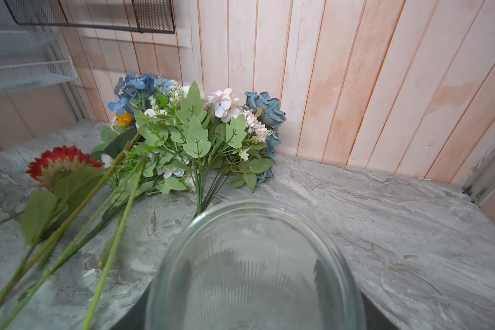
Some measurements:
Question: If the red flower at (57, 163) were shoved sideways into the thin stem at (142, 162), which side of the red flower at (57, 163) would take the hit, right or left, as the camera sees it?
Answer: right

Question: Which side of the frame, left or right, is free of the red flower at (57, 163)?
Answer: right

